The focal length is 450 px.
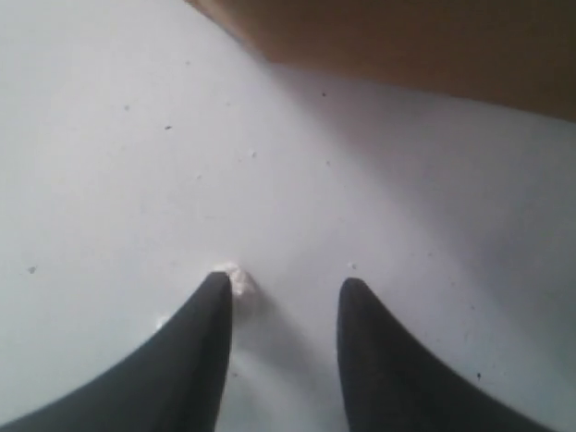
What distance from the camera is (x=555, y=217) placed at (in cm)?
14.0

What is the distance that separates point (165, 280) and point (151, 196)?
0.027 metres

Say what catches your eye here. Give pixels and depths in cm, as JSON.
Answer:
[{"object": "tiny white crumb", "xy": [240, 277], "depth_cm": 14.1}]

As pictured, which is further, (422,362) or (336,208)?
(336,208)

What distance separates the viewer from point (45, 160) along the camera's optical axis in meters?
0.146

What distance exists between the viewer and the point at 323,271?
0.141 m

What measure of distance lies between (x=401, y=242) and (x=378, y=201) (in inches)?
0.57

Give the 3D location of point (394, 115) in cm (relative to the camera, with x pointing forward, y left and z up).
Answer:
(14.4, -3.4, 3.2)

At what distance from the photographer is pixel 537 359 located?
0.452 feet

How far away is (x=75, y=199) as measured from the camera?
14.5cm

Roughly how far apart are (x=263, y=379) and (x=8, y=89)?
12.4 centimetres

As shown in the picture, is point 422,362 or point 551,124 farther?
point 551,124

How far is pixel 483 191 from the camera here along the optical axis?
142 millimetres

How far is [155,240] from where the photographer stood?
14.3cm

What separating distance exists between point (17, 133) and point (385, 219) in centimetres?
12.1

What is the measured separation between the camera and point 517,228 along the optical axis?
140 mm

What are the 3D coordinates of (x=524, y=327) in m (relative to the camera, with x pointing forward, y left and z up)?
(0.138, -0.070, -0.033)
